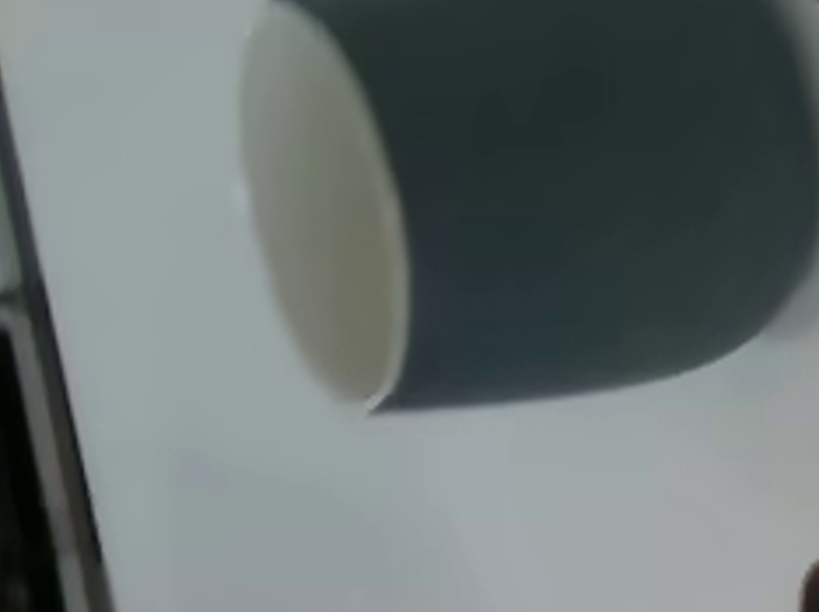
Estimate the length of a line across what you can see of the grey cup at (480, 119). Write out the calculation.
Real size ≈ 10.4 cm
Edge pixels: (247, 144), (807, 85)
Size in the image = √((807 − 247)² + (144 − 85)²) = 563 px
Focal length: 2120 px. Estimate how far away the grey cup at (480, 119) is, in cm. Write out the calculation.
Depth = focal length × real size / size in the image = 2120 × 10.4 / 563 = 39.2 cm
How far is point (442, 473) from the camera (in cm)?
58.1
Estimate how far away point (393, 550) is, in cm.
62.7
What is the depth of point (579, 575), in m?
0.515
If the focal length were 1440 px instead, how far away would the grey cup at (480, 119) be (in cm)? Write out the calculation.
Depth = focal length × real size / size in the image = 1440 × 10.4 / 563 = 26.6 cm
